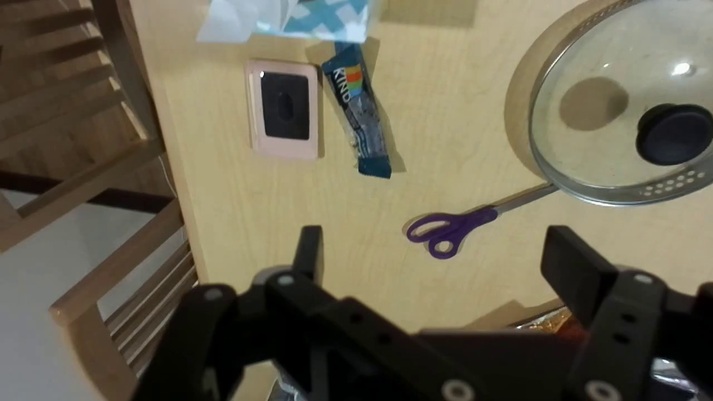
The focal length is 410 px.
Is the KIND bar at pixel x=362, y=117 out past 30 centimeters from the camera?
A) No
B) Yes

B

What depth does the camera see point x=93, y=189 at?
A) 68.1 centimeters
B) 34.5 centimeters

A

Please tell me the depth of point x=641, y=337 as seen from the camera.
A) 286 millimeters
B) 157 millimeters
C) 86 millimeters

C

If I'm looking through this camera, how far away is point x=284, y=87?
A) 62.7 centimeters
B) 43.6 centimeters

B

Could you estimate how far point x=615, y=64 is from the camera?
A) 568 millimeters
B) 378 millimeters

B

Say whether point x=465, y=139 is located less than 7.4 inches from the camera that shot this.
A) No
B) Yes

A

